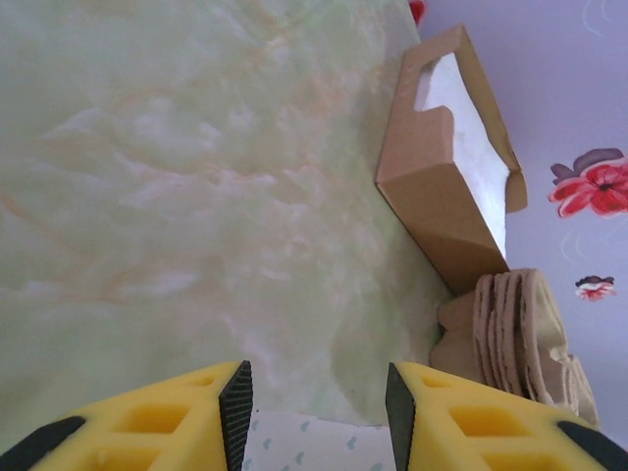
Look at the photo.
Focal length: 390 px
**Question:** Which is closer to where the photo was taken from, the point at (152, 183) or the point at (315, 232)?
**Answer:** The point at (152, 183)

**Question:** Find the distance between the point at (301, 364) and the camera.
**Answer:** About 7.2 in

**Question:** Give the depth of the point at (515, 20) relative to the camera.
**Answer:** About 17.7 in

